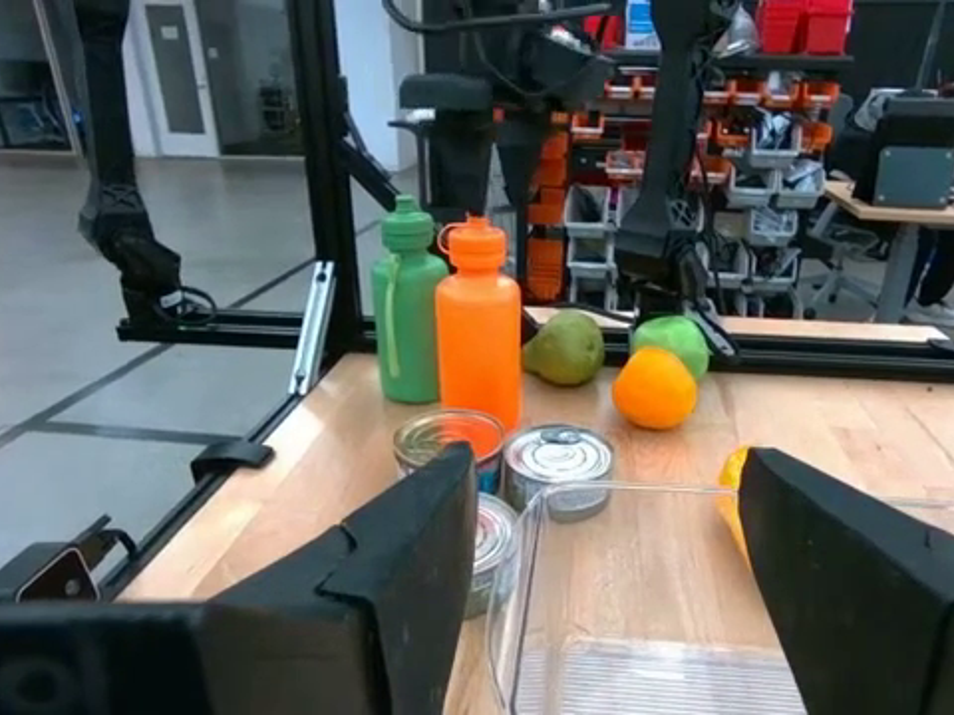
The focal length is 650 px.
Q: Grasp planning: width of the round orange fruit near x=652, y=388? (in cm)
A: A grasp on the round orange fruit near x=652, y=388 requires a jaw opening of about 7.1 centimetres.
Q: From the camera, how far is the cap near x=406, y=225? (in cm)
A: In this image, the depth of the cap near x=406, y=225 is roughly 57.0 centimetres.
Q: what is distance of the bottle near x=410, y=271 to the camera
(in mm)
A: From the lens, the bottle near x=410, y=271 is about 577 millimetres away.
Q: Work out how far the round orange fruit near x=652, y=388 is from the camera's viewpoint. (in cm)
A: The round orange fruit near x=652, y=388 has a depth from the camera of 56.9 centimetres.
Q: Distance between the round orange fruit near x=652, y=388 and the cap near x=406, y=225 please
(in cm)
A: The 3D distance between the round orange fruit near x=652, y=388 and the cap near x=406, y=225 comes to 26.1 centimetres.
